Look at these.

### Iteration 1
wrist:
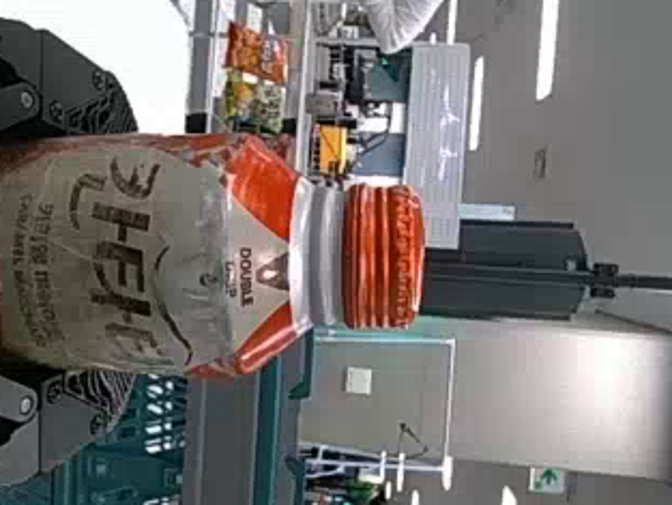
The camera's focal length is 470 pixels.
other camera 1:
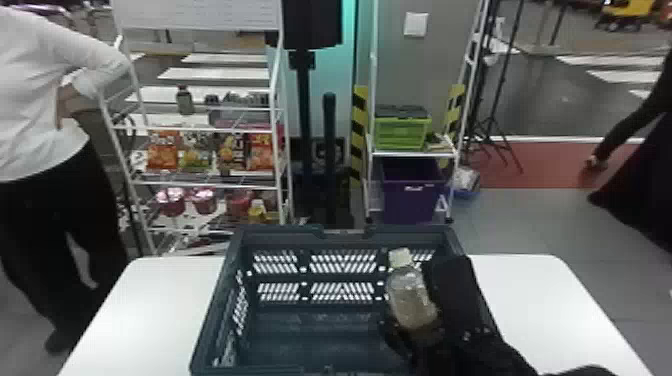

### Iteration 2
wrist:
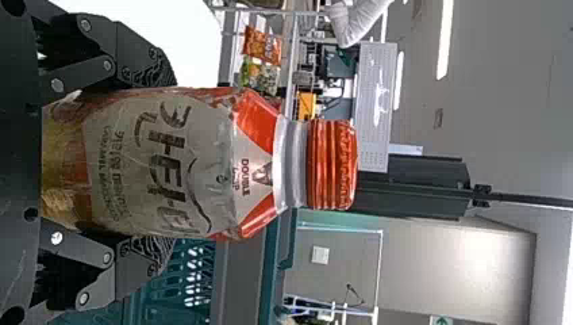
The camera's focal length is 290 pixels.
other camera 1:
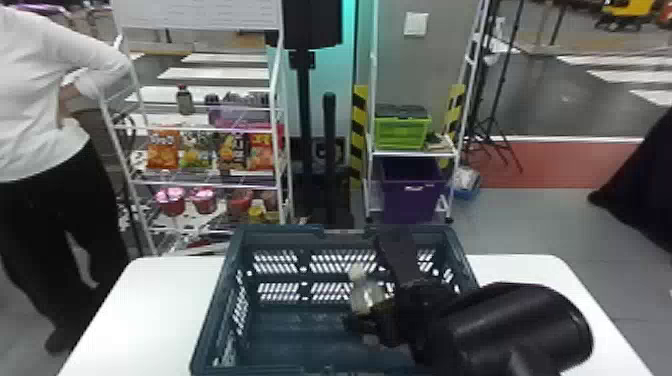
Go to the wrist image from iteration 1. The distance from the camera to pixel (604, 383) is 2.29 metres.
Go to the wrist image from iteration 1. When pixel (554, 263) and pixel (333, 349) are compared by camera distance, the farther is pixel (333, 349).
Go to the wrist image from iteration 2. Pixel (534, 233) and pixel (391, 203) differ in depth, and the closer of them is pixel (391, 203).
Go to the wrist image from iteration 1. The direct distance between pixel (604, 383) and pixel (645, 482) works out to 0.66 metres.
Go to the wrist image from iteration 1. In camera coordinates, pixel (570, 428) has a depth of 2.30 metres.
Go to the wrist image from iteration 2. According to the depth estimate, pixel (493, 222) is 2.42 metres from the camera.
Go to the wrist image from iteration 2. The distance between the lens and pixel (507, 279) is 2.12 metres.
